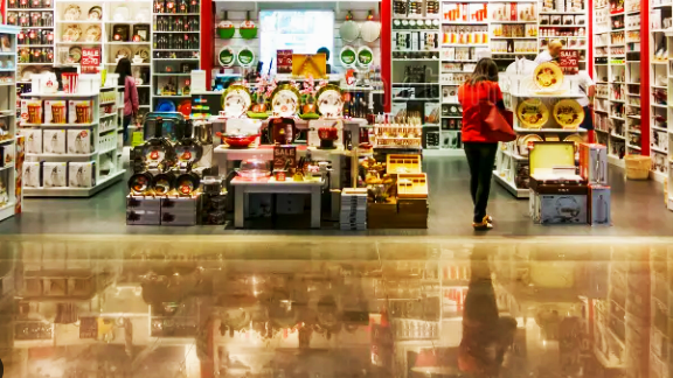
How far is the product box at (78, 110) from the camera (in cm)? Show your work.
Edge pixels: (68, 112), (93, 112)
True size ≈ 29.4 cm
Size in pixels = 93 - 68 = 25 px
Focal length ≈ 830 px
Depth = focal length × true size / size in pixels = 830 × 29.4 / 25 = 976.1 cm
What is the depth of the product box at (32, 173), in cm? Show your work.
Edge pixels: (31, 161), (31, 187)
True size ≈ 30.8 cm
Size in pixels = 187 - 161 = 26 px
Depth = focal length × true size / size in pixels = 830 × 30.8 / 26 = 983.2 cm
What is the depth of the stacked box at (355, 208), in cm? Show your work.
Edge pixels: (354, 187), (352, 230)
True size ≈ 39.1 cm
Size in pixels = √((354 - 352)² + (230 - 187)²) = 43 px
Depth = focal length × true size / size in pixels = 830 × 39.1 / 43 = 754.7 cm
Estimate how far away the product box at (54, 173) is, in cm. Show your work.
Edge pixels: (54, 161), (54, 187)
True size ≈ 29.9 cm
Size in pixels = 187 - 161 = 26 px
Depth = focal length × true size / size in pixels = 830 × 29.9 / 26 = 954.5 cm
